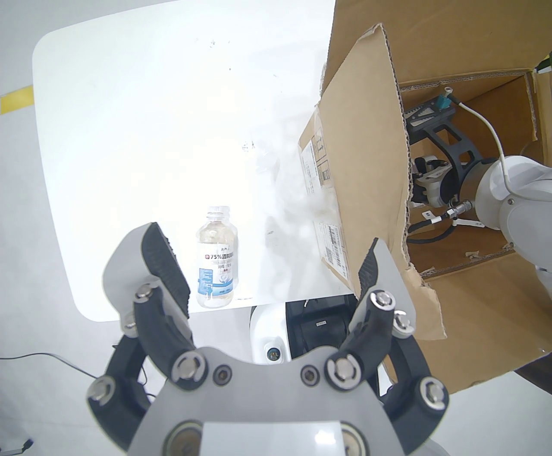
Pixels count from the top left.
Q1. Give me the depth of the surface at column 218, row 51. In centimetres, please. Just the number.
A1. 35.6

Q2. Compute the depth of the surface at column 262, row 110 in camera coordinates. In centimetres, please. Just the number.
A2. 37.4

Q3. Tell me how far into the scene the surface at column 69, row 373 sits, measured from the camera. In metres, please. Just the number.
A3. 1.057

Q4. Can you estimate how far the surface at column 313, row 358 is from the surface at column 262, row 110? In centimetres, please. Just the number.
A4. 40.7

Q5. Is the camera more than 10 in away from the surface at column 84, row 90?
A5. Yes

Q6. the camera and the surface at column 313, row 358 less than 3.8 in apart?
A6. Yes

